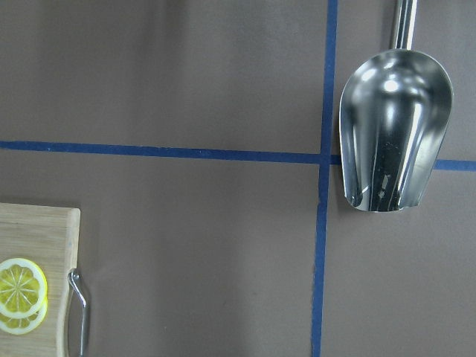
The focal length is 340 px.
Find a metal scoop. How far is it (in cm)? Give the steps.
Location: (393, 130)
Endpoints: (339, 105), (451, 105)
Size in the image = 451 − 339 = 112 px
Real size ≈ 9.7 cm
Distance = focal length × real size ÷ size in the image = 340 × 9.7 ÷ 112 = 29.4 cm
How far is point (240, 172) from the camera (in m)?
0.352
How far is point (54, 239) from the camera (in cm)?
34.6
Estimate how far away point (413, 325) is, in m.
0.336
